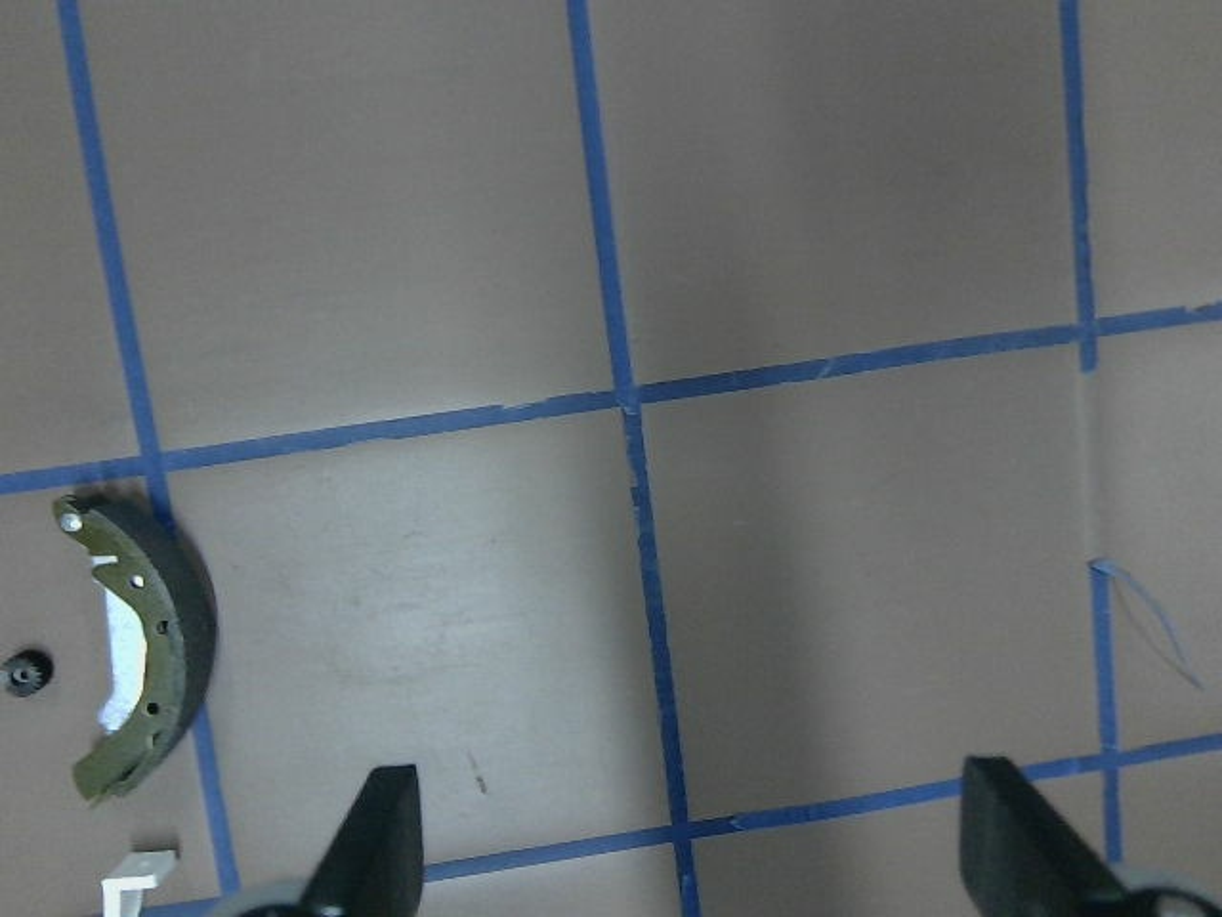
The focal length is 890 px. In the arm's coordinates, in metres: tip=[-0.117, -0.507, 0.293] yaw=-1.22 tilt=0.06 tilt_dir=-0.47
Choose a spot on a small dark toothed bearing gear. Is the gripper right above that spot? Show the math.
Small dark toothed bearing gear: at (27, 673)
Going straight down, the gripper lands at: (617, 532)
Gap right in the image: about -0.299 m
Gap up in the image: about -0.063 m
Image right, in the arm's axes = (cos(yaw), sin(yaw)) = (cos(-1.22), sin(-1.22)) = (0.344, -0.939)
Image up, in the arm's axes = (-sin(yaw), cos(yaw)) = (0.939, 0.344)
Move = gap right * image right + gap up * image up = -0.299 * (0.344, -0.939) + (-0.063) * (0.939, 0.344) = (-0.162, 0.259) m
Target = tip + move = (-0.117, -0.507) + (-0.162, 0.259) = (-0.279, -0.248) m
Distance to move = sqrt((-0.162)^2 + 0.259^2) = 0.305 m
Lined up (within 0.02 m)? 0.305 >= 0.02, so no
